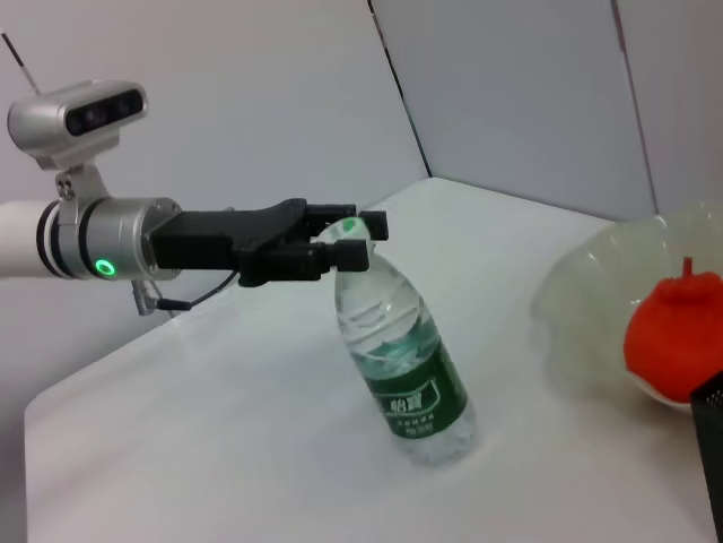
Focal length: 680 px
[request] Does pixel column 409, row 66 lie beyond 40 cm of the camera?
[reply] yes
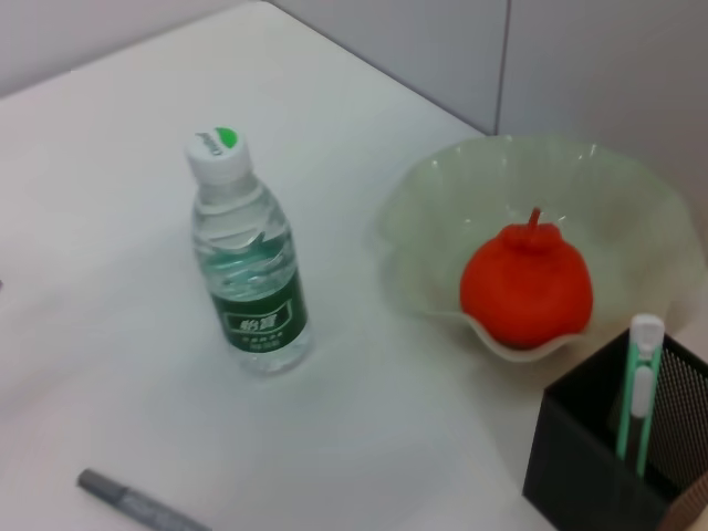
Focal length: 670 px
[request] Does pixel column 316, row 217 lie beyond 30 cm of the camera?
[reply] yes
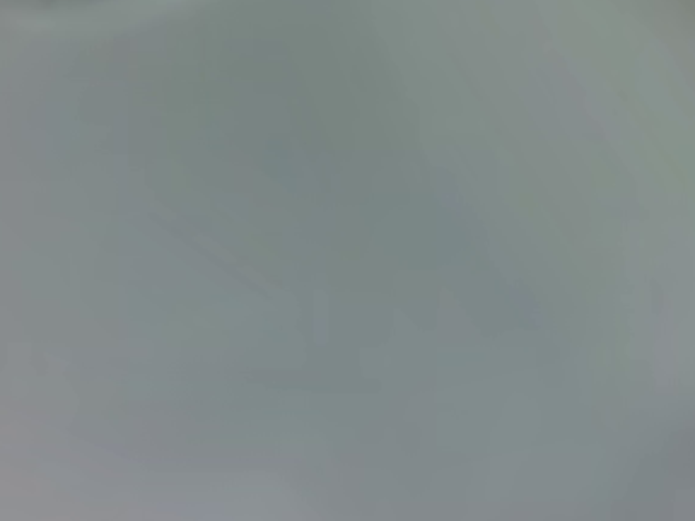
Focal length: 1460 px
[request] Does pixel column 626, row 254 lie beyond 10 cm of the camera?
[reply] yes
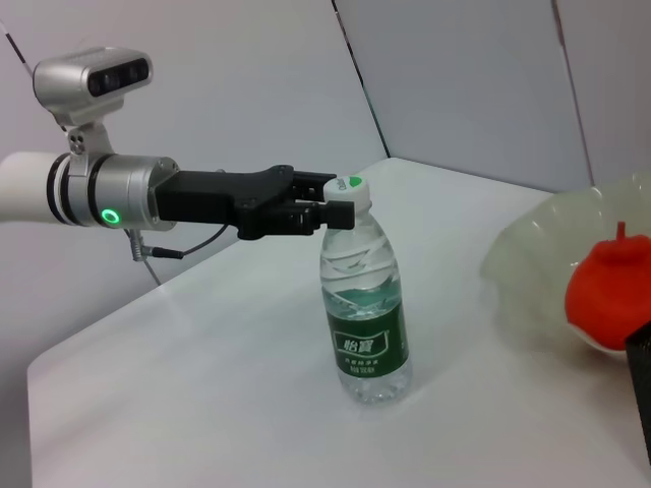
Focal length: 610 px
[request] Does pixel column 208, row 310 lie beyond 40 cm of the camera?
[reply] yes
